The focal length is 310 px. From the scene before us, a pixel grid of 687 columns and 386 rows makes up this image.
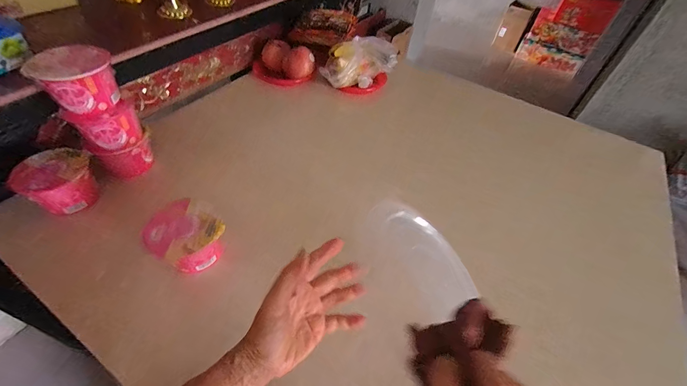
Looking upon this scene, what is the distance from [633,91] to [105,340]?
100.42 inches

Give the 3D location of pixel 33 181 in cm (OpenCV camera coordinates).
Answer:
(-46.5, -1.7, 46.8)

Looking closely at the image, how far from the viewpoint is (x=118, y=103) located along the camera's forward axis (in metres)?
0.478

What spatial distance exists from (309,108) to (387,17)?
182.1 centimetres

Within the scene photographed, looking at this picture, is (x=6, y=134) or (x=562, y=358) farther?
(x=6, y=134)

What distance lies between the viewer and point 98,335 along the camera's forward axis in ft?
2.233

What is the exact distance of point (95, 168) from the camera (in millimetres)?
507

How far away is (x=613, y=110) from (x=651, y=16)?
1.600 ft

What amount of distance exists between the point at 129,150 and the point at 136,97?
0.175 meters

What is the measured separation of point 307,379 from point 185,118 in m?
0.654

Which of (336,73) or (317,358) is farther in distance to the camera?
(336,73)

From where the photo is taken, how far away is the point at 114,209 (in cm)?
68.0

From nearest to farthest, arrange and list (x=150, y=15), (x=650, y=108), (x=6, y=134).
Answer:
(x=6, y=134), (x=150, y=15), (x=650, y=108)

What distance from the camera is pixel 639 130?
6.026 ft

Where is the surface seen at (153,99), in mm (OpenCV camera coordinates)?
(-408, -200, 672)

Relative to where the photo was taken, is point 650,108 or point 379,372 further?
point 650,108

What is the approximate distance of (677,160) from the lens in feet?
5.795

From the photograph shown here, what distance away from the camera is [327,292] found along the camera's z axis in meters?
0.354

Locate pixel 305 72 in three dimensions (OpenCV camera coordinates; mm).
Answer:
(-97, -303, 788)

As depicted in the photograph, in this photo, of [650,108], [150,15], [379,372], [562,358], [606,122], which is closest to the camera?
[379,372]

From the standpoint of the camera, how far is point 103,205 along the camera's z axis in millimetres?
657

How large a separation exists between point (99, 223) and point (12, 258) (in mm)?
136

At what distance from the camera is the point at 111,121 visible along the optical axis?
47.9 cm
